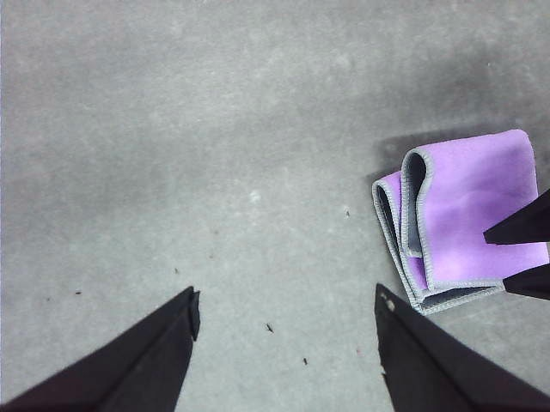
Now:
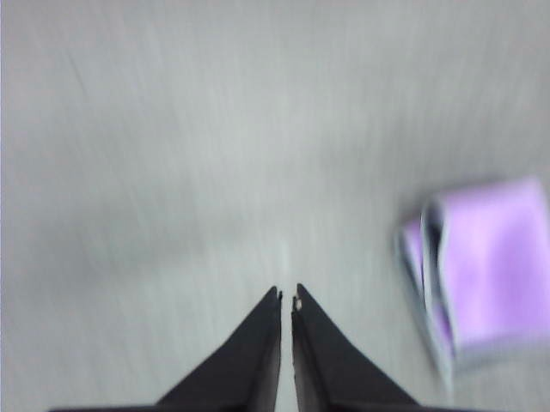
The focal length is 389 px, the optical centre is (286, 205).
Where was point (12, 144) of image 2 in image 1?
out of view
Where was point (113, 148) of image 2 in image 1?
[45, 46]
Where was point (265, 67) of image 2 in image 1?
out of view
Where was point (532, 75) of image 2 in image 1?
out of view
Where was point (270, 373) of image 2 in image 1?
on the gripper
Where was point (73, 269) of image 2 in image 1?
[6, 191]
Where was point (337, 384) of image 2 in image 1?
on the gripper
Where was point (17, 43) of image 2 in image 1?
out of view
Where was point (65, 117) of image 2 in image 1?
out of view
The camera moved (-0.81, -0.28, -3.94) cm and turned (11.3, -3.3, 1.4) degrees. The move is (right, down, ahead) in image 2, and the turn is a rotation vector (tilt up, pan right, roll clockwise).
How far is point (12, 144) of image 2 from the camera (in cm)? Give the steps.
Match in image 1: out of view, so can't triangulate
Depth: about 38.6 cm
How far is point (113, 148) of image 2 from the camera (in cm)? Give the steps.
Match in image 1: (45, 46)
Lens distortion: small
Without the rotation = (45, 46) rotated by (-11.3, 3.3, -1.4) degrees = (84, 138)
Parallax in x = 84 - 113 = -29 px
Pixels from centre = 84 - 286 = -202 px
Depth = (focal length * move right - pixels from centre * move ahead) / parallax = (389 * (-0.81) - (-202) * (-3.94)) / (-29) = (-315.09 - 795.88) / (-29) = -1110.97 / (-29) = 38.3 cm
